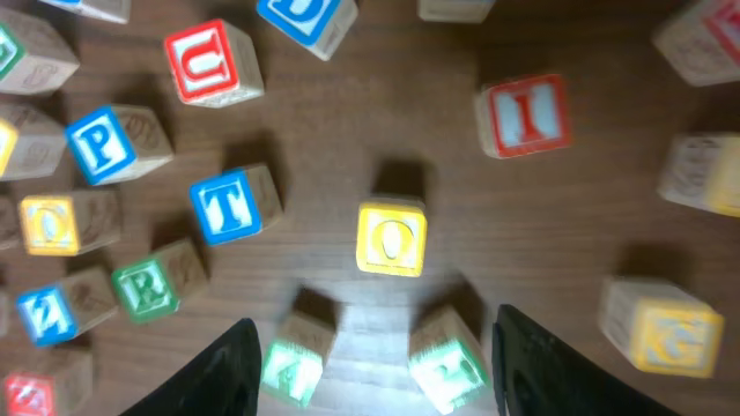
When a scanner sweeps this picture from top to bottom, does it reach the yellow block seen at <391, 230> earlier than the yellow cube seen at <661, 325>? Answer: Yes
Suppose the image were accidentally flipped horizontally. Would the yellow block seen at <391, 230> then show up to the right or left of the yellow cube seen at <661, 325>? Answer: Right
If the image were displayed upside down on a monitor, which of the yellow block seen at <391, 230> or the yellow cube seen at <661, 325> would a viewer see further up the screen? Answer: The yellow cube
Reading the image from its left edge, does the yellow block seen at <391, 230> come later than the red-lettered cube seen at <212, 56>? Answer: Yes
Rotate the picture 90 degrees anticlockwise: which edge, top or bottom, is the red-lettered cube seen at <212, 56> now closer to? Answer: Bottom
